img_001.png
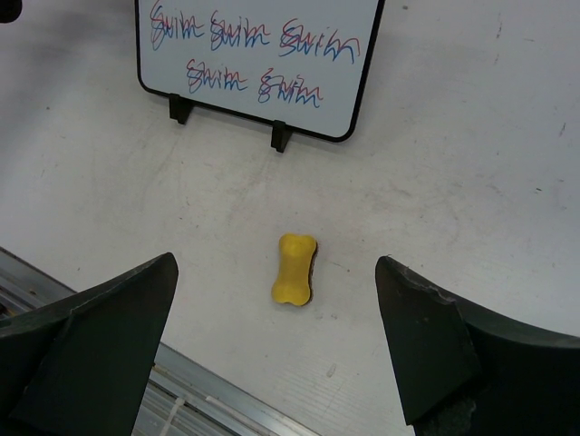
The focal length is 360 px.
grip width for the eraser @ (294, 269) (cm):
3.5
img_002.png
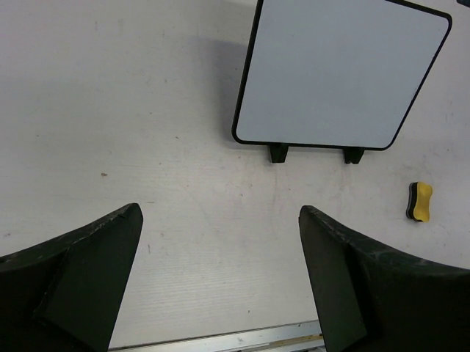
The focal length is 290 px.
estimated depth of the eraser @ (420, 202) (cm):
52.5
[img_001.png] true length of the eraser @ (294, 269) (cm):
7.2
